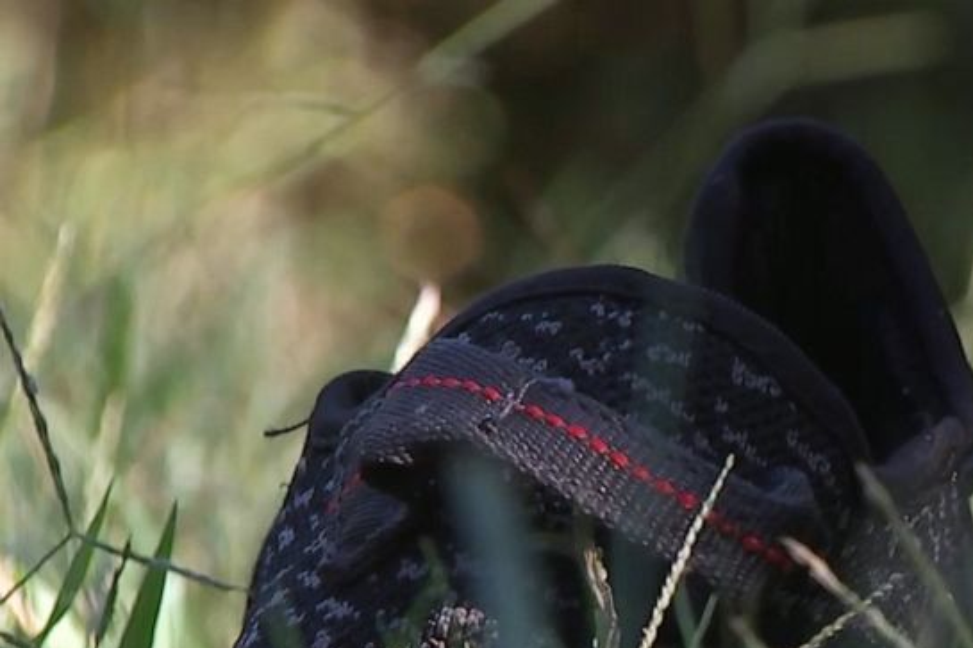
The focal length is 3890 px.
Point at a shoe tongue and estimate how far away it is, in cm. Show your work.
Pixel: (836, 274)
Edges: (732, 145), (968, 434)
Apparent size = √((968 − 732)² + (434 − 145)²) = 373 px
True size ≈ 8.2 cm
Depth = focal length × true size / apparent size = 3890 × 8.2 / 373 = 85.5 cm
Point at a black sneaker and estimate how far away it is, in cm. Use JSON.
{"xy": [648, 473], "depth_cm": 75.5}
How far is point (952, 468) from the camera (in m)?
0.807
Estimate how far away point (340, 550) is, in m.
0.787
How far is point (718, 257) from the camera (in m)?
0.855
